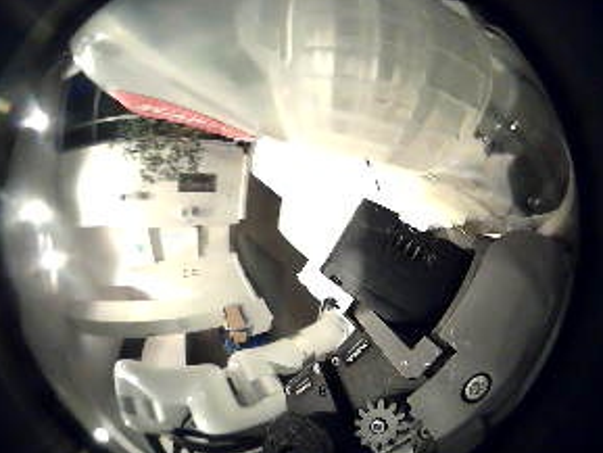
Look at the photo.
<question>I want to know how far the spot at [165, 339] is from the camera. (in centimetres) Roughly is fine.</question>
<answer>254 cm</answer>
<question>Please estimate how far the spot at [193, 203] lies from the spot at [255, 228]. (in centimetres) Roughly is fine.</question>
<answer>128 cm</answer>
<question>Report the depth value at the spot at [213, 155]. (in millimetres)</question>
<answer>2395 mm</answer>
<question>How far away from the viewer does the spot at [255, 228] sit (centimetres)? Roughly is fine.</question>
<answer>287 cm</answer>
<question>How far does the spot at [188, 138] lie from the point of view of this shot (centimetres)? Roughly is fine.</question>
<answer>143 cm</answer>
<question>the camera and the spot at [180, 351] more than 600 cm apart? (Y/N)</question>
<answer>N</answer>
